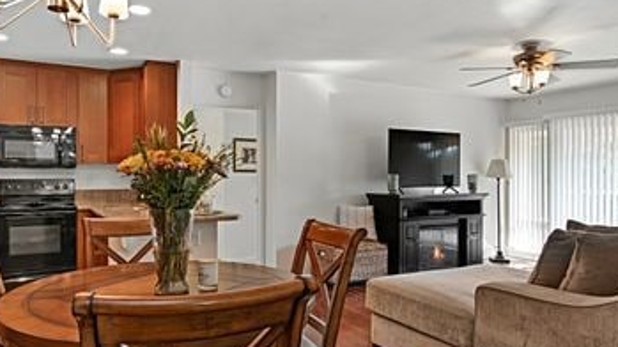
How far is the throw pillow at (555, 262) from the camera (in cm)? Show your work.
Opposite edges: (566, 230), (543, 286)
Physical size ≈ 30.4 cm
Apparent size = √((566 − 543)² + (286 − 230)²) = 61 px
Focal length ≈ 480 px
Depth = focal length × physical size / apparent size = 480 × 30.4 / 61 = 239.2 cm
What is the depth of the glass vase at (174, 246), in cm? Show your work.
Opposite edges: (171, 208), (171, 294)
Physical size ≈ 30.6 cm
Apparent size = 294 − 208 = 86 px
Depth = focal length × physical size / apparent size = 480 × 30.6 / 86 = 170.8 cm
